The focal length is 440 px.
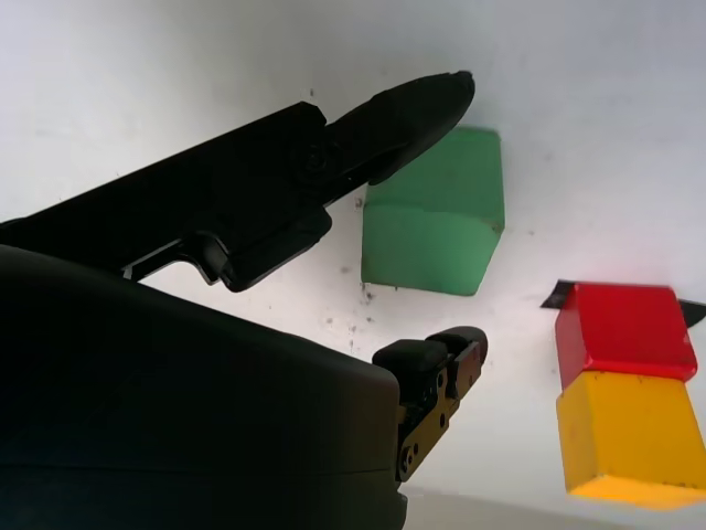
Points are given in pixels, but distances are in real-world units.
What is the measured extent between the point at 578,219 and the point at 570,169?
0.03 meters

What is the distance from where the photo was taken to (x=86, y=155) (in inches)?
8.58

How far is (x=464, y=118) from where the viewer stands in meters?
0.17

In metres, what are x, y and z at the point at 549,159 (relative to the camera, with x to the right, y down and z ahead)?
(0.076, -0.043, 0.176)

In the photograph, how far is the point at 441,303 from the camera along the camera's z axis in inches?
10.66

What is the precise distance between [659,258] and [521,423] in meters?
0.25

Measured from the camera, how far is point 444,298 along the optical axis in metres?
0.27

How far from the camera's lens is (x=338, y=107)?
174mm

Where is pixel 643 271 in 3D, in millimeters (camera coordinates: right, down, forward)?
(143, 2, 218)

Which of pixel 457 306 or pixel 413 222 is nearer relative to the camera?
pixel 413 222

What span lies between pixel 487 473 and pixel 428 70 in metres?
0.56

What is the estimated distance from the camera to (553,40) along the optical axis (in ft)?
0.46

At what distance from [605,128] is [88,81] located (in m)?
0.21

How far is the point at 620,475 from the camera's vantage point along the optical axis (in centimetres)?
18.1

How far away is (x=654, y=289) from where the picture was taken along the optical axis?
0.732ft

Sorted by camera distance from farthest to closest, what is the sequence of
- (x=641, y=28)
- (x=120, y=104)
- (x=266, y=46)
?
(x=120, y=104)
(x=266, y=46)
(x=641, y=28)

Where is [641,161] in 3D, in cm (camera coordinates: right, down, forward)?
(11.1, -4.1, 17.0)

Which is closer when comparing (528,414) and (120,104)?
(120,104)

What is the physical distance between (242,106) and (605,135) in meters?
0.14

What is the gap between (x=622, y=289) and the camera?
22.6 centimetres

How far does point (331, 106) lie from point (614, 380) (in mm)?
180

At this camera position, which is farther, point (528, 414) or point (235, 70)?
point (528, 414)

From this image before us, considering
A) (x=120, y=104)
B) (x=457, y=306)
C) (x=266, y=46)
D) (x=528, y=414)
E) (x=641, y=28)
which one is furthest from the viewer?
(x=528, y=414)
